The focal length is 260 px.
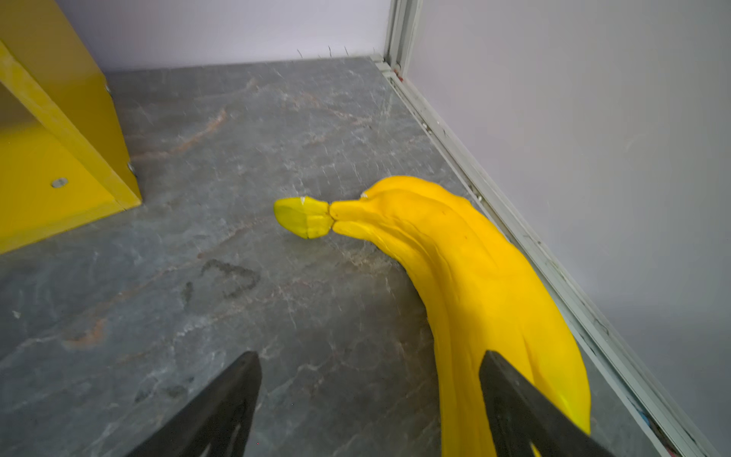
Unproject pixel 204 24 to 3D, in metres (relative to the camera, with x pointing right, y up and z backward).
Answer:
(-0.209, 0.235, -0.327)

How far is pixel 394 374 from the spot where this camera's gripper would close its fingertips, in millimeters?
81

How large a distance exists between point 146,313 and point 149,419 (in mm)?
57

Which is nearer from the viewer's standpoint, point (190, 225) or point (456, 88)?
point (190, 225)

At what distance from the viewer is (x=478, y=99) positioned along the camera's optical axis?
12.35 inches

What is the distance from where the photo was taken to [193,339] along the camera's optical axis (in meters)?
0.160

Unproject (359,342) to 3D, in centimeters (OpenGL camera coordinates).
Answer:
(-0.5, -7.5, -17.0)

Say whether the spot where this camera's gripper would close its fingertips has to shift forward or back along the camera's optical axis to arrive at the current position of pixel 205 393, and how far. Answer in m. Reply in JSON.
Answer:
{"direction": "back", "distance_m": 0.018}

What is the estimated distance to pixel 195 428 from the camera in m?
0.067

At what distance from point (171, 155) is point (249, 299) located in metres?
0.161

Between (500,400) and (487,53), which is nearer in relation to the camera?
(500,400)

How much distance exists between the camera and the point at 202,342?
159mm

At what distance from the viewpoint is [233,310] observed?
0.172 m

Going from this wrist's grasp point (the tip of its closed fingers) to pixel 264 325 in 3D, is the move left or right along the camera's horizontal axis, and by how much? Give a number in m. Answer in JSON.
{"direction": "left", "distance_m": 0.068}

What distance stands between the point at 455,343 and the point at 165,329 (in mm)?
174

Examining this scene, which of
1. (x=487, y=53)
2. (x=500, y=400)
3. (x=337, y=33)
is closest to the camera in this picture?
(x=500, y=400)

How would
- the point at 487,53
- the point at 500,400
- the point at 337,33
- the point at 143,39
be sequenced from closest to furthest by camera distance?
the point at 500,400, the point at 487,53, the point at 143,39, the point at 337,33

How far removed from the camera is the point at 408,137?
11.70 inches

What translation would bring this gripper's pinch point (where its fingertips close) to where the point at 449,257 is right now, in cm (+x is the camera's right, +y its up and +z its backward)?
(4.5, 3.2, -4.5)

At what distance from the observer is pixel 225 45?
0.351 m

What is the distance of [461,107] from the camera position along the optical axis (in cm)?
34.1

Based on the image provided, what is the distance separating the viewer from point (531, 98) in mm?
256

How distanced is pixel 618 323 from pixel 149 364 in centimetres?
36.1

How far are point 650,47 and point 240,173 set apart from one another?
326mm

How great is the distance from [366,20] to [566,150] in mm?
346

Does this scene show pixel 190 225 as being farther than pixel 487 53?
No

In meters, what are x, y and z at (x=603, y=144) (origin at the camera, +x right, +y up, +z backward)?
(0.195, 0.059, -0.212)
